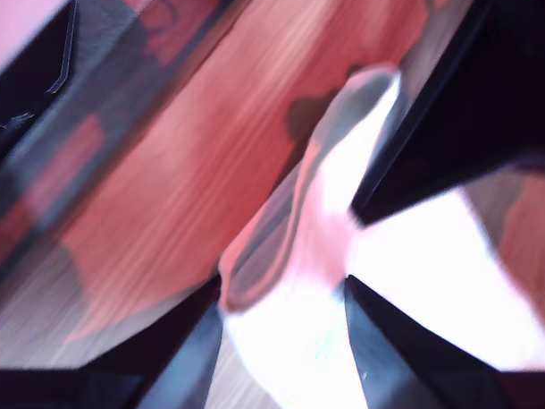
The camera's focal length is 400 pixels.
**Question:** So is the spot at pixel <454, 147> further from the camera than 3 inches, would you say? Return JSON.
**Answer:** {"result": true}

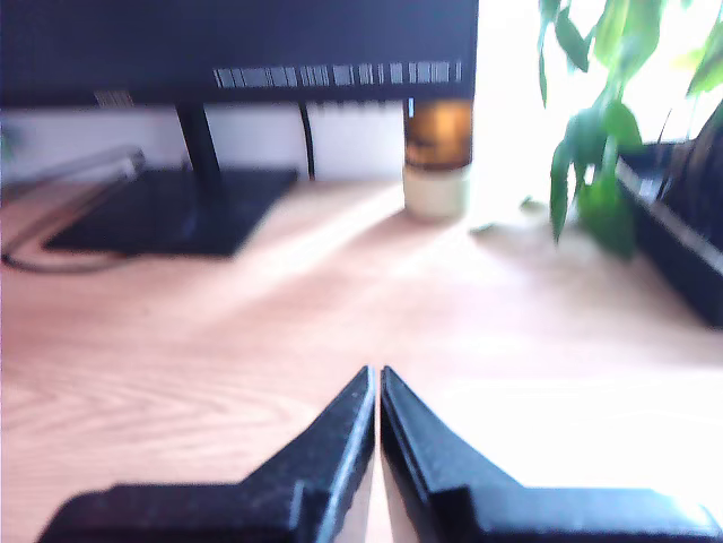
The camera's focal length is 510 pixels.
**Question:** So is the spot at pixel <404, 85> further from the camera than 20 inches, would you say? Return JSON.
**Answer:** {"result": false}

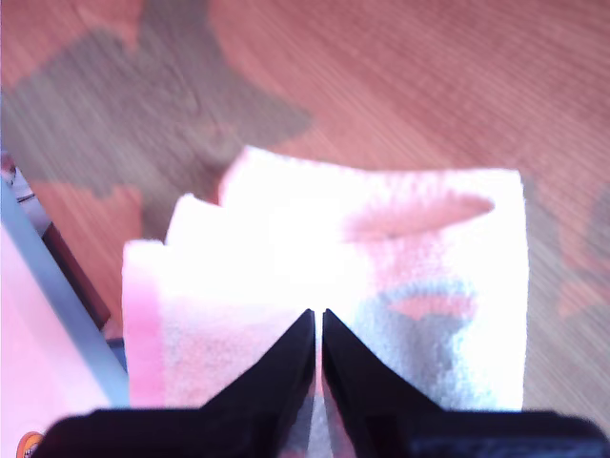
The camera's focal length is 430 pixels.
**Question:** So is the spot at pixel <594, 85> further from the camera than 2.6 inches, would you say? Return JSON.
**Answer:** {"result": true}

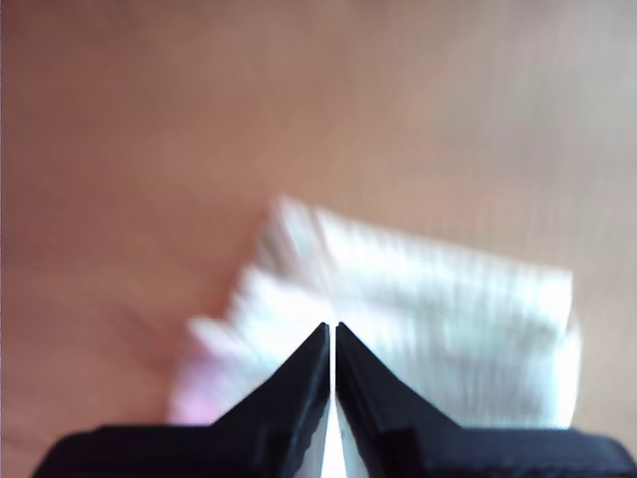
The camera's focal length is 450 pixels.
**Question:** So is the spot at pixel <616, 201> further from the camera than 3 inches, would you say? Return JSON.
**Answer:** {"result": true}

